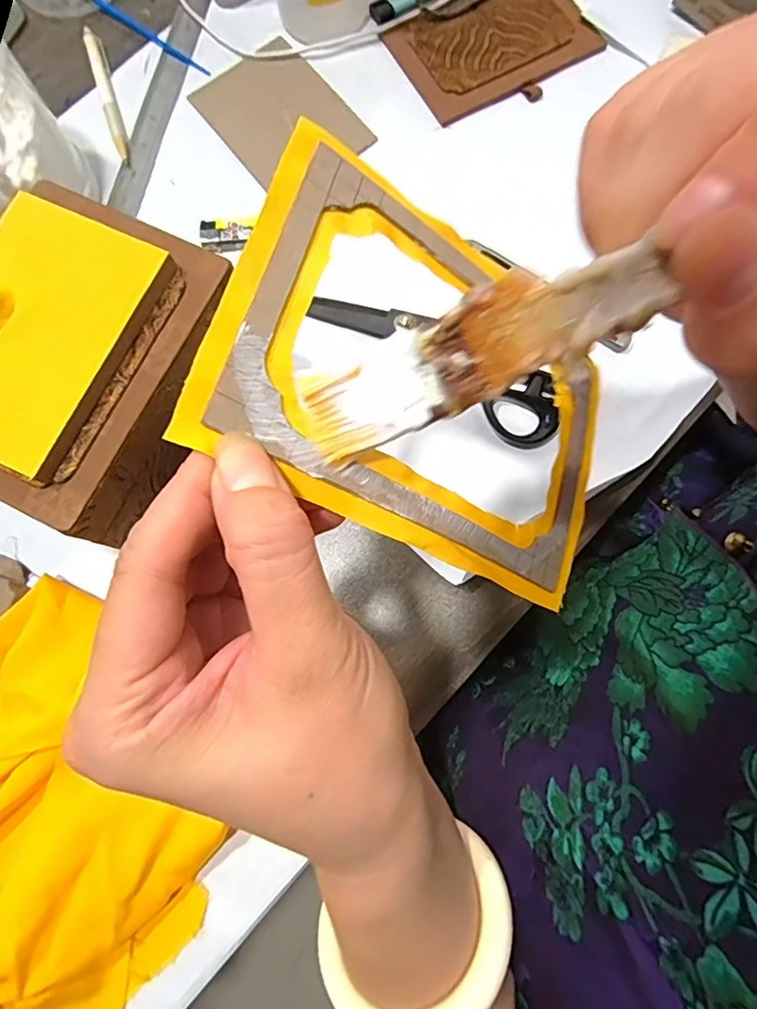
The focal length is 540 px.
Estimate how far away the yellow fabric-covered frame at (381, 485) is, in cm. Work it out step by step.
Opposite edges: (228, 280), (593, 442)
Actual size across the view ≈ 13.2 cm
Size in pixels = √((593 - 228)² + (442 - 280)²) = 399 px
Depth = focal length × actual size / size in pixels = 540 × 13.2 / 399 = 17.9 cm
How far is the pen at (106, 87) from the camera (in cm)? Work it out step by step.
Opposite edges: (88, 26), (128, 165)
Actual size across the view ≈ 11.9 cm
Size in pixels = √((128 - 88)² + (165 - 26)²) = 145 px
Depth = focal length × actual size / size in pixels = 540 × 11.9 / 145 = 44.3 cm
